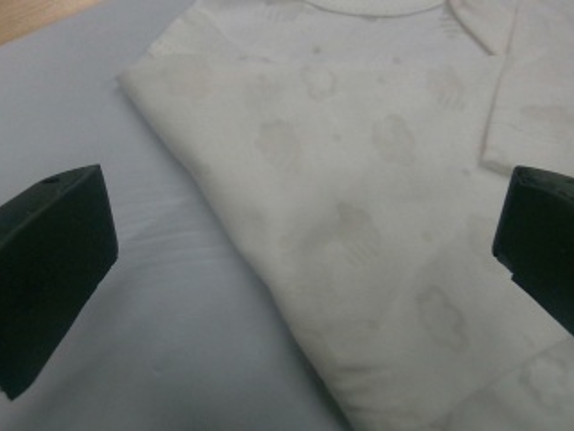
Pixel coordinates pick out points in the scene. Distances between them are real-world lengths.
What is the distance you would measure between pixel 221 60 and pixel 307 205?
6.0cm

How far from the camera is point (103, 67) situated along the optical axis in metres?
0.13

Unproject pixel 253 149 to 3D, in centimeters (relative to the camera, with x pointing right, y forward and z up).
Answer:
(-1.0, 11.7, 2.0)

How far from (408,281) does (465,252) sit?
0.85 inches

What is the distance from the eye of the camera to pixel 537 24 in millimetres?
151

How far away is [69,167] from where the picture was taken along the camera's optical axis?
4.65 inches

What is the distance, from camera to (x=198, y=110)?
120 mm

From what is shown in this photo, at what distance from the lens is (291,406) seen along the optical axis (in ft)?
0.34

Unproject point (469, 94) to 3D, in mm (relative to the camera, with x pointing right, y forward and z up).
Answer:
(64, 138, 43)

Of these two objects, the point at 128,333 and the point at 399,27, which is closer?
the point at 128,333

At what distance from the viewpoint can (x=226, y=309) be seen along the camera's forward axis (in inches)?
4.33

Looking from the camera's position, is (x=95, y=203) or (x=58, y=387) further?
(x=58, y=387)

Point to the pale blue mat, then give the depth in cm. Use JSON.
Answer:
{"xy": [33, 117], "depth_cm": 12.2}

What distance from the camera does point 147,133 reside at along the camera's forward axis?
125 mm

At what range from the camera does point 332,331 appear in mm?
103

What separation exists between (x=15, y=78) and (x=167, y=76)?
52 mm

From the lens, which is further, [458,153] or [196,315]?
[458,153]

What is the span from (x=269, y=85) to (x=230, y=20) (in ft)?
0.11
